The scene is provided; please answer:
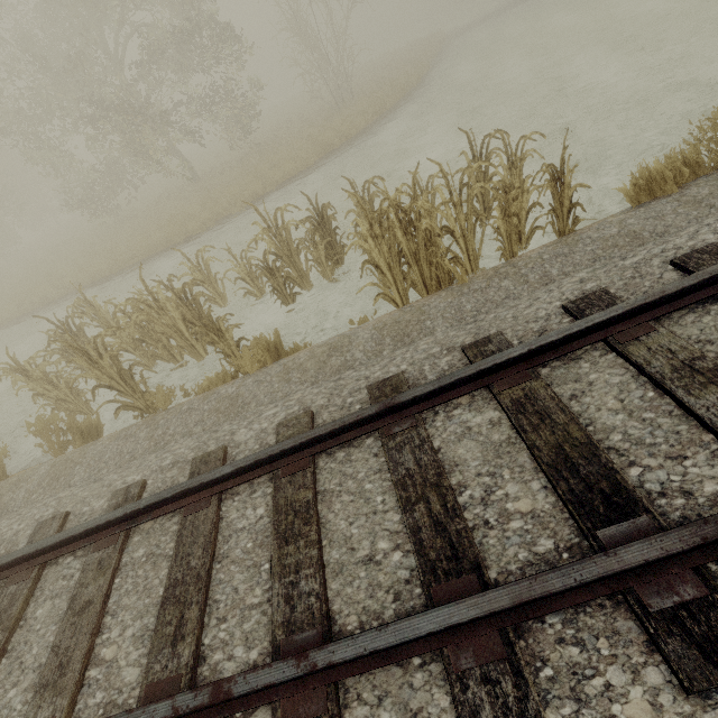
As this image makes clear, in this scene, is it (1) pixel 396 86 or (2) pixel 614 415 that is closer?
(2) pixel 614 415

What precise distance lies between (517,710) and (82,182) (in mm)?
27285

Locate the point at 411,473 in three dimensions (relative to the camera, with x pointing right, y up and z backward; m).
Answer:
(0.39, -0.86, -2.70)

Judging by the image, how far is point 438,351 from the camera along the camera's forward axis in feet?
11.8

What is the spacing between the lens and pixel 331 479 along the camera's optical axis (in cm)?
300

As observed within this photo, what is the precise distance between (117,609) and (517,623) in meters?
3.03

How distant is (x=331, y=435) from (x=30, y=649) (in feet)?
9.80

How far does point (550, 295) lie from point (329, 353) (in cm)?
252

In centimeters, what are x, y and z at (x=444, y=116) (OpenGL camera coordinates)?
(320, 905, -1338)

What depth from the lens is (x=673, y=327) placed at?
2.80 m

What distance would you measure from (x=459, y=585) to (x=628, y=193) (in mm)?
5005

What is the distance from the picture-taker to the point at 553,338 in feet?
9.41

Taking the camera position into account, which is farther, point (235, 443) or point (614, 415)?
point (235, 443)

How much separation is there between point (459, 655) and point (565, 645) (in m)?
0.53

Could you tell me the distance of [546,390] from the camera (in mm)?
2762

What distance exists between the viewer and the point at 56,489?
4652 millimetres

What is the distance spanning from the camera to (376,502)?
2709 millimetres

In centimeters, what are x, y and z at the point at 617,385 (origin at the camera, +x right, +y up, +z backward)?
(190, -19, -263)

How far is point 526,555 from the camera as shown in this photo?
211cm

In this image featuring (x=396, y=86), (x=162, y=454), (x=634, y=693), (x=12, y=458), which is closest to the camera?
(x=634, y=693)

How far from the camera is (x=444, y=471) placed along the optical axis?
8.59 ft

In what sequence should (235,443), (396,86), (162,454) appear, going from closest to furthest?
1. (235,443)
2. (162,454)
3. (396,86)

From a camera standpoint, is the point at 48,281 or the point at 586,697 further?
the point at 48,281
